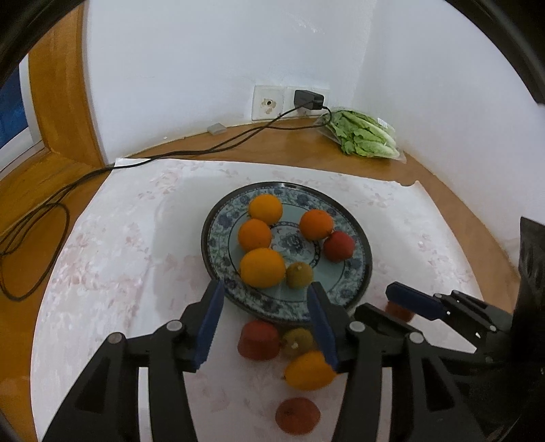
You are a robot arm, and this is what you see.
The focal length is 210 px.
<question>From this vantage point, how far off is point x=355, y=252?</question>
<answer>Around 212 millimeters</answer>
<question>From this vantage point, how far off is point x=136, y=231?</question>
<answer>Around 204 millimeters</answer>
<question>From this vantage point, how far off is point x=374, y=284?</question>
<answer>Around 200 millimeters</answer>
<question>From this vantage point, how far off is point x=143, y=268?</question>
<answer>Around 178 millimeters</answer>
